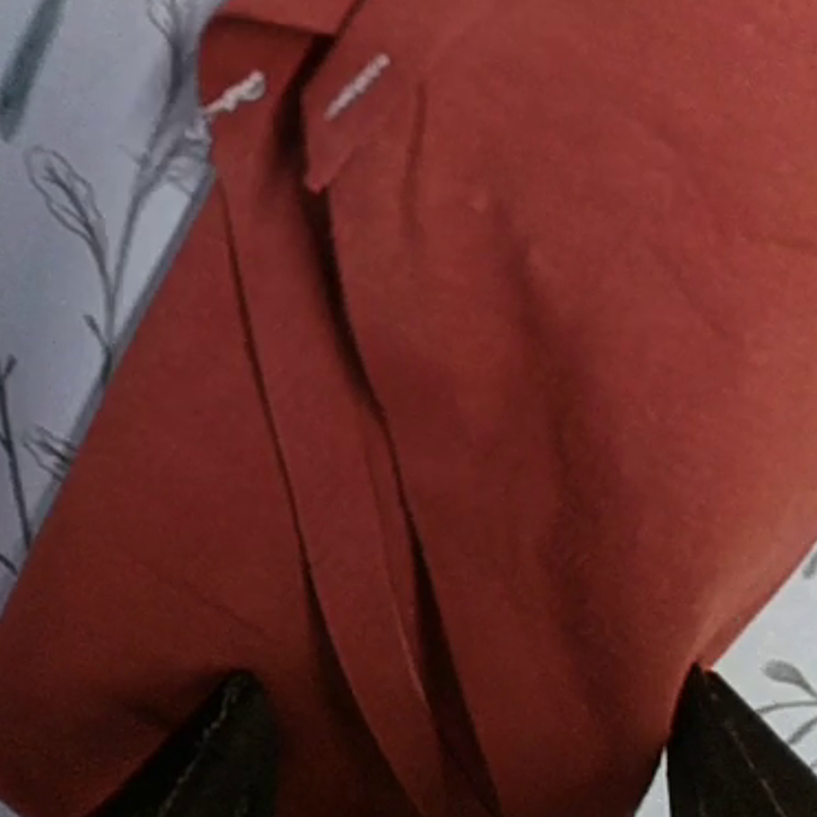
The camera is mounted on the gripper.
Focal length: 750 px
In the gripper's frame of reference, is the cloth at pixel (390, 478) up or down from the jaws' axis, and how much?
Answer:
0.036 meters up relative to the gripper axis.
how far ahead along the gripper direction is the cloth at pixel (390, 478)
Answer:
About 0.006 meters.
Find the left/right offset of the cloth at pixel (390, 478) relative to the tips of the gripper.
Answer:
Maybe 0.009 meters left.
